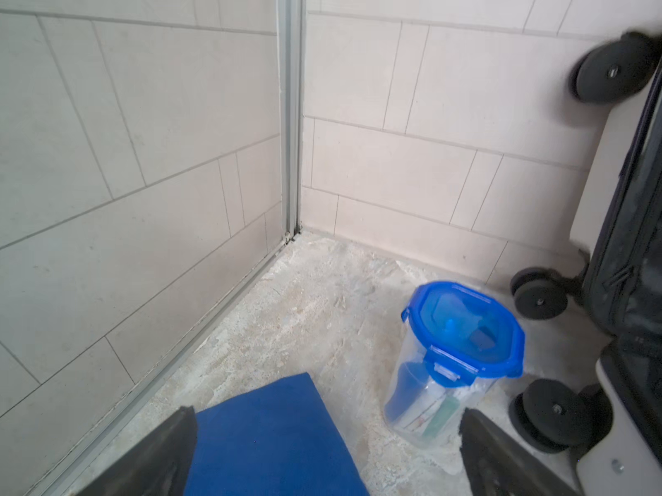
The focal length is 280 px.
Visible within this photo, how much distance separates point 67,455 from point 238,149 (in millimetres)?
364

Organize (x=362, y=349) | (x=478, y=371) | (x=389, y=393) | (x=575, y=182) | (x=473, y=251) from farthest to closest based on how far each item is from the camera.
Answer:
(x=473, y=251)
(x=575, y=182)
(x=362, y=349)
(x=389, y=393)
(x=478, y=371)

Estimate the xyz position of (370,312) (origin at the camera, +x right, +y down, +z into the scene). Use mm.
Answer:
(58, 92, 415)

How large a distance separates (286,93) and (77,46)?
0.953ft

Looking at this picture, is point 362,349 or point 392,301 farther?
point 392,301

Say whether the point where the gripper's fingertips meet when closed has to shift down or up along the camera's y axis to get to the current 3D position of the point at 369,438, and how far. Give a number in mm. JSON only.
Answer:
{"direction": "down", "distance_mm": 129}

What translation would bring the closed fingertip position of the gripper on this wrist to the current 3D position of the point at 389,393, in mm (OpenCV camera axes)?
(62, 84, 187)

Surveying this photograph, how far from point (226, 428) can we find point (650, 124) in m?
0.486

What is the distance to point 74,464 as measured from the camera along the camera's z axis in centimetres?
23.6

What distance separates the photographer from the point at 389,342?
375mm

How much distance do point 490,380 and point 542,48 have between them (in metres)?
0.397

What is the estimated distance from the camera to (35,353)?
225 millimetres

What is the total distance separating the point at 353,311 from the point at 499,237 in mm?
284

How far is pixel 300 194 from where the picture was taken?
59.4cm

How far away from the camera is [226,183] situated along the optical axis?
1.292ft

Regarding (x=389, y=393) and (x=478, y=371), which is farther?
(x=389, y=393)

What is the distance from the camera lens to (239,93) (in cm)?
37.2

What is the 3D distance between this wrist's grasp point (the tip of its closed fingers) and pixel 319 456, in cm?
19.4

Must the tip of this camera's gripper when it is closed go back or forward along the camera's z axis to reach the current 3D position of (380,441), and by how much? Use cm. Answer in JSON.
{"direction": "forward", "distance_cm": 18.6}

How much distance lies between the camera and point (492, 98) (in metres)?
0.406

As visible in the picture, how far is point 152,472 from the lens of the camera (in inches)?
2.57

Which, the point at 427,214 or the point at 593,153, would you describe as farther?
the point at 427,214

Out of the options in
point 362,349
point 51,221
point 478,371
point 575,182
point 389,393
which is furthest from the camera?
point 575,182

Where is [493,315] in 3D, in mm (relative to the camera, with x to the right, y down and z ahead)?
(134, 53, 228)

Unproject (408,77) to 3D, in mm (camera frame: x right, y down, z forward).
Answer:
(117, -239, 433)

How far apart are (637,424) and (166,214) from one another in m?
0.467

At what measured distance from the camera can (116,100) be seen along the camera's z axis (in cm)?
24.1
